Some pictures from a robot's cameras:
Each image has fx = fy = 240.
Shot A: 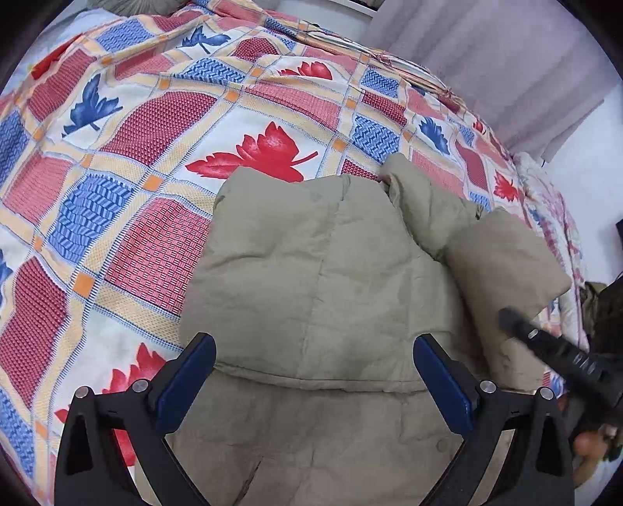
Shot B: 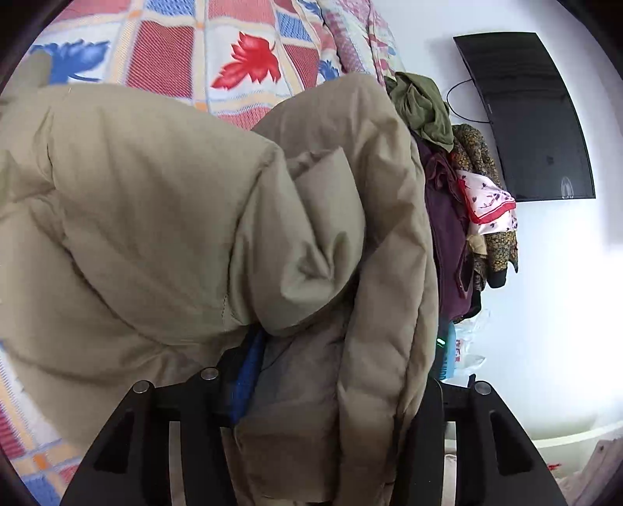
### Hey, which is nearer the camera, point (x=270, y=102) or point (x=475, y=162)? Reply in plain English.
Closer: point (x=270, y=102)

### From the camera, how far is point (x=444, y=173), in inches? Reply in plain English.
19.1 inches from the camera.

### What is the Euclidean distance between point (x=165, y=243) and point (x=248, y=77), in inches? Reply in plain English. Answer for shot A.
The distance is about 11.8 inches.

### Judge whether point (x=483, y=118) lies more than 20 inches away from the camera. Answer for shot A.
yep

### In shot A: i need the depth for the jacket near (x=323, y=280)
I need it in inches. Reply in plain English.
7.5 inches from the camera.

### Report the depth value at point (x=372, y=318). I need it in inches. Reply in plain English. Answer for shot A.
It's about 7.6 inches away.

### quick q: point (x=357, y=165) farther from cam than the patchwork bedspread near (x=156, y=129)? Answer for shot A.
yep

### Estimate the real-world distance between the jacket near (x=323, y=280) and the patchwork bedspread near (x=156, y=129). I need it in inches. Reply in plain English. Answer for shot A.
roughly 10.6 inches

